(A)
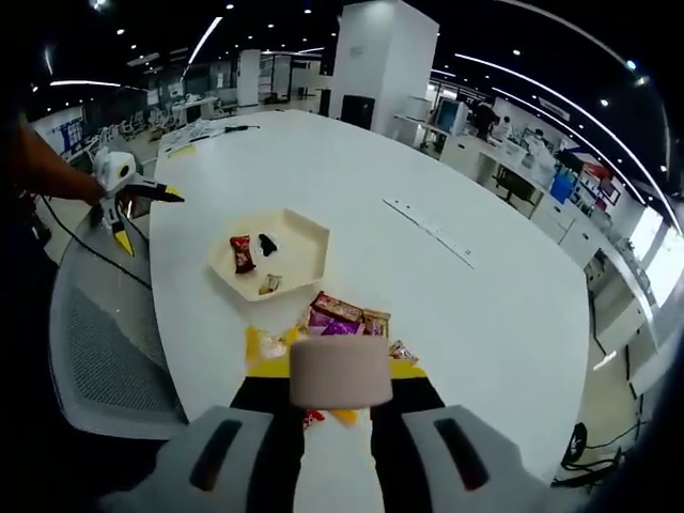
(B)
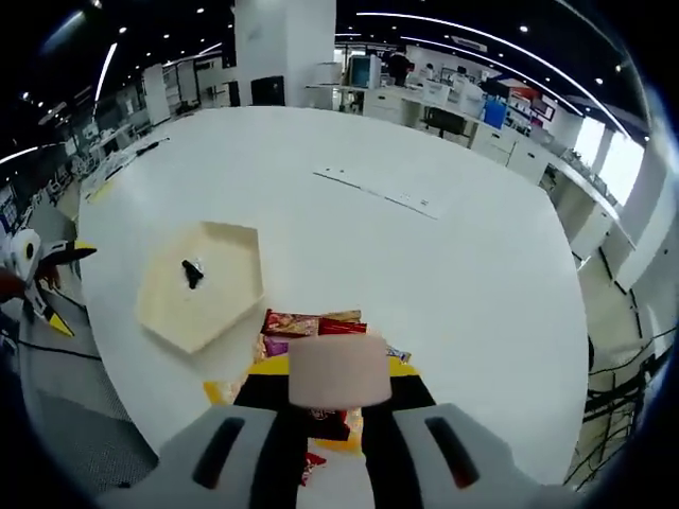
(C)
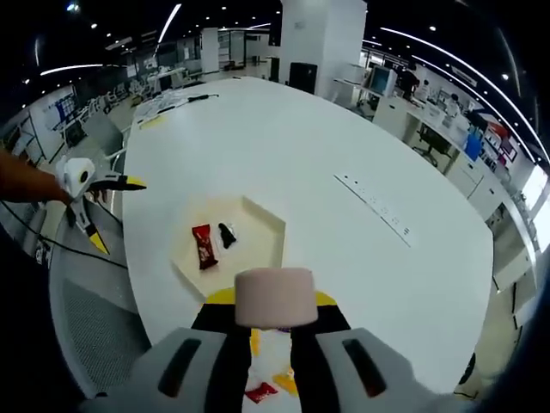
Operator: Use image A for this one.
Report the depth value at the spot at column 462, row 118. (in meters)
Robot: 1.774 metres
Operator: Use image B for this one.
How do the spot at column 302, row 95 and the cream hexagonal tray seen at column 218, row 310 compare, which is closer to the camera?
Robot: the cream hexagonal tray seen at column 218, row 310
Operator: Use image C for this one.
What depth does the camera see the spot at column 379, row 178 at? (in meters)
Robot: 0.507 metres
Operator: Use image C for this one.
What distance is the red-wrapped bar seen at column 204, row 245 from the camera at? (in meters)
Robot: 0.319 metres
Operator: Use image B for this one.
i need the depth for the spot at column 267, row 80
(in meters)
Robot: 2.003 metres
